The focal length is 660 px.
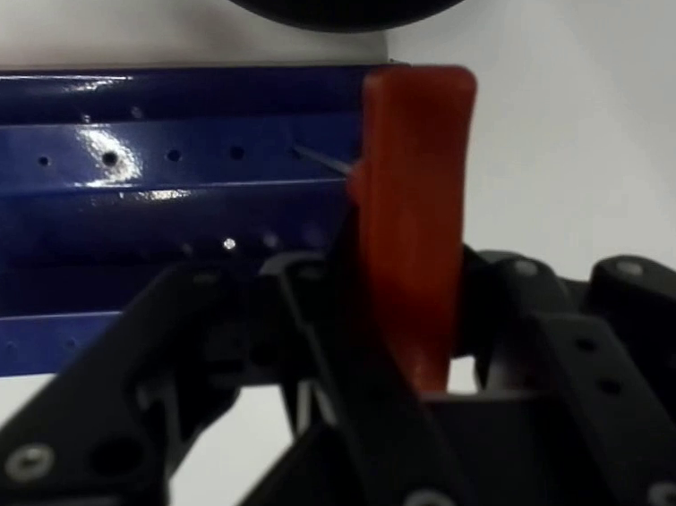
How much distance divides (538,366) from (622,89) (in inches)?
11.58

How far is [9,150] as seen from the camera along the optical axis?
22.8cm

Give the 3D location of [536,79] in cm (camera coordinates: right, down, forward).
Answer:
(10.1, -8.9, 34.2)

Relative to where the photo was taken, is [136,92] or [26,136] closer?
[26,136]

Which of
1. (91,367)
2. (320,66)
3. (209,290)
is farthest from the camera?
(320,66)

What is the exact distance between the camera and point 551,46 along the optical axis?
33.9 cm

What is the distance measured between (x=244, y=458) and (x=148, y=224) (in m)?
0.161

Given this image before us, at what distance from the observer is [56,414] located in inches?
3.39

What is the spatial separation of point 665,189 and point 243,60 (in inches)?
9.29

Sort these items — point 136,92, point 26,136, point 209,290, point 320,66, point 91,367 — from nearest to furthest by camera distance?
point 91,367 < point 209,290 < point 26,136 < point 136,92 < point 320,66

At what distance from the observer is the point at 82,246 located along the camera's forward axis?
0.283m

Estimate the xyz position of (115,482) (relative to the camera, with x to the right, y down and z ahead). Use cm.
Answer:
(-2.6, 2.7, 7.6)

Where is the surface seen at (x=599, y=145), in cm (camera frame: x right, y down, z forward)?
(13.6, -5.7, 35.7)

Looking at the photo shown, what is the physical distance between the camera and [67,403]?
88 millimetres

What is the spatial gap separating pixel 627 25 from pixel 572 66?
34mm

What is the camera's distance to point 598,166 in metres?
0.360

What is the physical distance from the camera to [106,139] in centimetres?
23.3

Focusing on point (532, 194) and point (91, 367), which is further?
point (532, 194)

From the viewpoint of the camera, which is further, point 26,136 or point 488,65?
point 488,65

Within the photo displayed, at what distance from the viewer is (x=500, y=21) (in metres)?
0.331

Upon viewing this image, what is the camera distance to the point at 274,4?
0.268m

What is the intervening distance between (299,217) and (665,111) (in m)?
0.209

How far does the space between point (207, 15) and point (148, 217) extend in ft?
0.342
